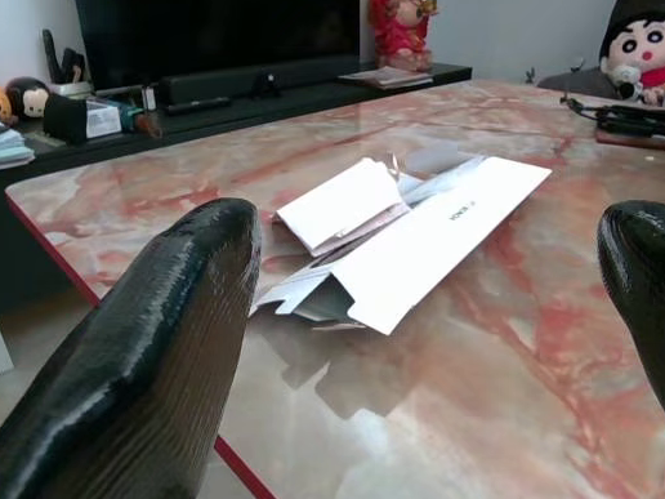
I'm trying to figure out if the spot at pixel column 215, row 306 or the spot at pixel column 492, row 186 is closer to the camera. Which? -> The spot at pixel column 215, row 306
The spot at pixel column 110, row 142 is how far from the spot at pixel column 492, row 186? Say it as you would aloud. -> One thousand fifty-one millimetres
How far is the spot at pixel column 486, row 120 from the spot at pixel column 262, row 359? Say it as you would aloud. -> Five hundred ninety-three millimetres
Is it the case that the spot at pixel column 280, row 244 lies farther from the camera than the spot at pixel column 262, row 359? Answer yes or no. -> Yes
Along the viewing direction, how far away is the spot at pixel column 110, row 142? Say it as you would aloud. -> One thousand two hundred thirty-two millimetres
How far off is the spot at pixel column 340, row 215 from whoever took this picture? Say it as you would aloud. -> Three hundred ninety-one millimetres
